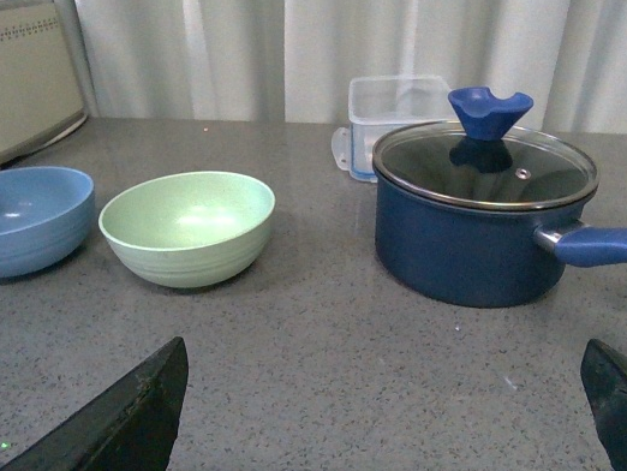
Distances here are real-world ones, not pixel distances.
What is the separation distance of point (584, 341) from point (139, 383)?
12.36 inches

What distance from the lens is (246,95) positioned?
0.737m

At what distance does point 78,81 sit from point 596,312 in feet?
2.469

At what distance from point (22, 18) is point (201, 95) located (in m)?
0.239

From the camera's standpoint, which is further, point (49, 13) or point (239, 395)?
point (49, 13)

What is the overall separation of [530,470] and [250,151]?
19.96 inches

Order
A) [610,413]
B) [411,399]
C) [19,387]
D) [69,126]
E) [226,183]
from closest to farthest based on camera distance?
[610,413]
[411,399]
[19,387]
[226,183]
[69,126]

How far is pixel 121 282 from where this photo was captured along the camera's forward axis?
0.384 m

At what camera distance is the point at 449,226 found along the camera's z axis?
1.026 feet

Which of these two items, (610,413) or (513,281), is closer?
(610,413)

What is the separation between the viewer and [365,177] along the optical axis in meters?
0.547

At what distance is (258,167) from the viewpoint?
592 millimetres

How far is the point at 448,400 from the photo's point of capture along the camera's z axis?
272 millimetres

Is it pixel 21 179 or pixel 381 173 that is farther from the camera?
pixel 21 179

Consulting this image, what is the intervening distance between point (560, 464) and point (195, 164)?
1.666ft

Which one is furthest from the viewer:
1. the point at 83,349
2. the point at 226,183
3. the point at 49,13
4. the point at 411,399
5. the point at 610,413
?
the point at 49,13

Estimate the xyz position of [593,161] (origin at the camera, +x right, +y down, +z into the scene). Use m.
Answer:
(0.207, -0.055, 0.342)

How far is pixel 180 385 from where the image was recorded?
98mm

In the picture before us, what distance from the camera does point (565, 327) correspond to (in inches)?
12.73

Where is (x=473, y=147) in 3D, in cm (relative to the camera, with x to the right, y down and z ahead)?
(12.0, -6.6, 35.2)

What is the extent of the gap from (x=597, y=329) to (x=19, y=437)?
0.363m

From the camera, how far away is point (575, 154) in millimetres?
354

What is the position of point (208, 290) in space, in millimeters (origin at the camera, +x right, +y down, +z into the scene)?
(-81, 42, 373)
